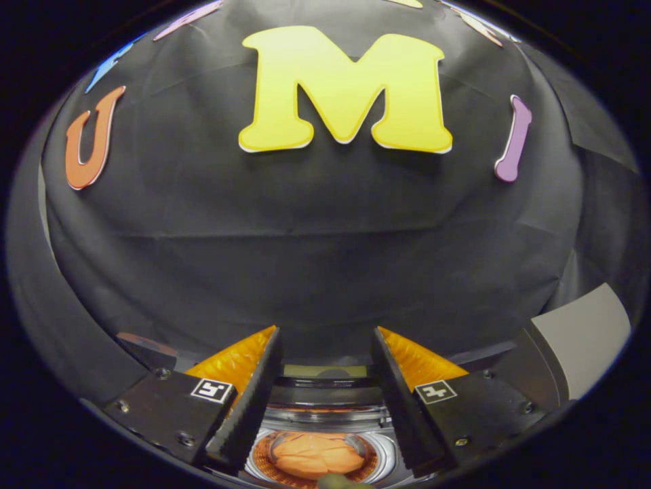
### Judging by depth only, is the spot at pixel (407, 170) nearer to the viewer than the spot at pixel (391, 295)? (yes/no)
yes

### Depth estimate for the spot at pixel (209, 255), please. A rough figure will do.
roughly 39 cm

### Figure out whether the spot at pixel (186, 117) or the spot at pixel (481, 231) is nearer the camera.
the spot at pixel (186, 117)

### Estimate how far the spot at pixel (391, 295) lies from the spot at pixel (209, 255) in the physical scene. A rough figure will do.
roughly 40 cm

### camera to the spot at pixel (464, 128) distance pls
A rough figure will do.
roughly 31 cm

